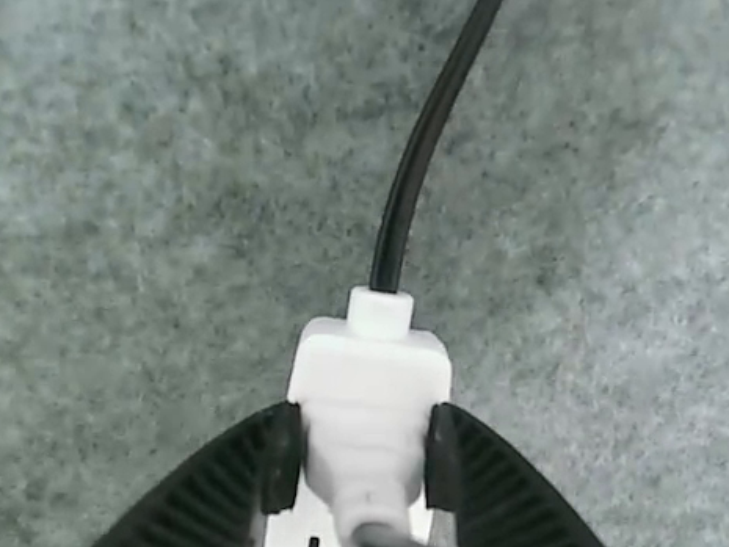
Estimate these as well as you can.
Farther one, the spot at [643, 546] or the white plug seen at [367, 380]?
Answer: The spot at [643, 546]
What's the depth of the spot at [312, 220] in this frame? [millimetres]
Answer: 128 millimetres
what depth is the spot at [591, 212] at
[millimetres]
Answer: 129 millimetres
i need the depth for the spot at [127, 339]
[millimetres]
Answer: 133 millimetres
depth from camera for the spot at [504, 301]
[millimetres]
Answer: 132 millimetres
